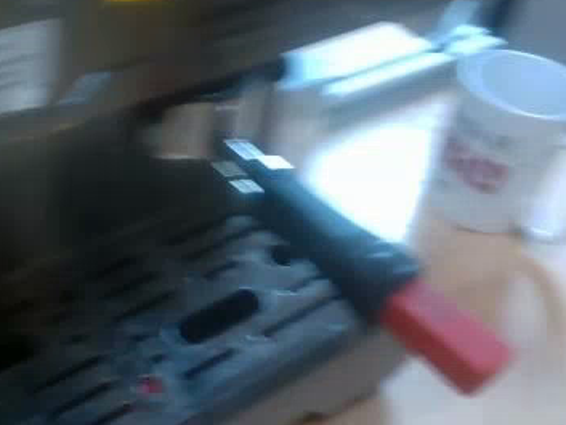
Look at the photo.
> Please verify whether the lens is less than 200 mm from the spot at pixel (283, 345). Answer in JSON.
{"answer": false}
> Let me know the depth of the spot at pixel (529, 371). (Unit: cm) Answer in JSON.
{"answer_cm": 56.2}
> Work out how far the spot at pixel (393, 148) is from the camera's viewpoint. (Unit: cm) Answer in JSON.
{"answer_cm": 71.8}
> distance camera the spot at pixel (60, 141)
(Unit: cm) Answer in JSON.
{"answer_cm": 44.4}
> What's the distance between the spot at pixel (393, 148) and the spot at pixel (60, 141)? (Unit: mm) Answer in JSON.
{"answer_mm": 329}
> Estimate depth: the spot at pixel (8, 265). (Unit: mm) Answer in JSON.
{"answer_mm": 462}
